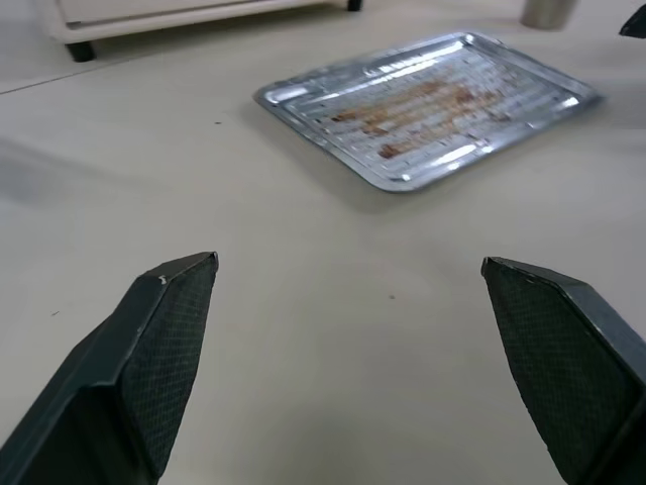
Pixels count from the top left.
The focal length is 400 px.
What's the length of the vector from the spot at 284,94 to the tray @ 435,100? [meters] 0.105 m
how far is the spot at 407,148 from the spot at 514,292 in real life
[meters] 0.150 m
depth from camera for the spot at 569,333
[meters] 0.068 m
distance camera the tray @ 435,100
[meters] 0.274 m
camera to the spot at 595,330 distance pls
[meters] 0.063 m
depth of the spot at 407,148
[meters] 0.223 m
